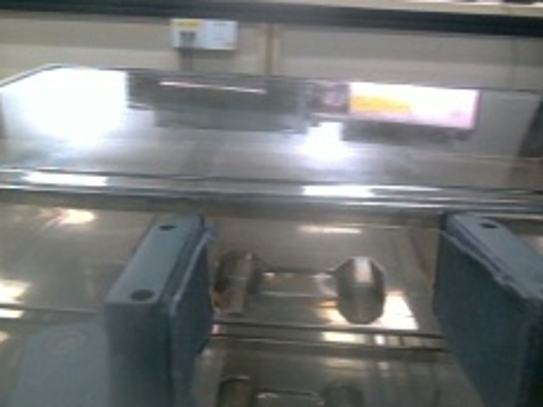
I'm wondering how far the surface at (332,29) is from the drawer handle at (297,288).
Answer: 1430 millimeters
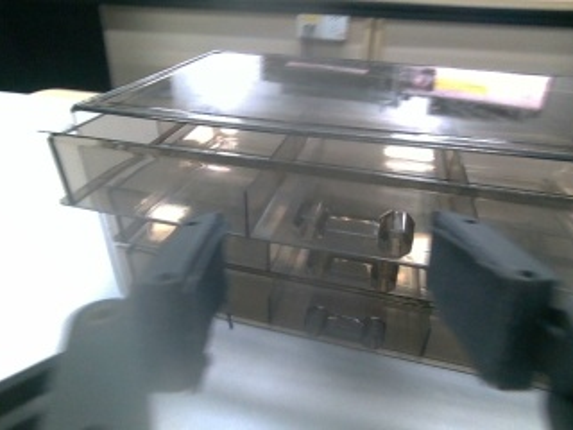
I'm wondering how far the surface at (326,373) is from the surface at (172,273).
Answer: 124 millimeters
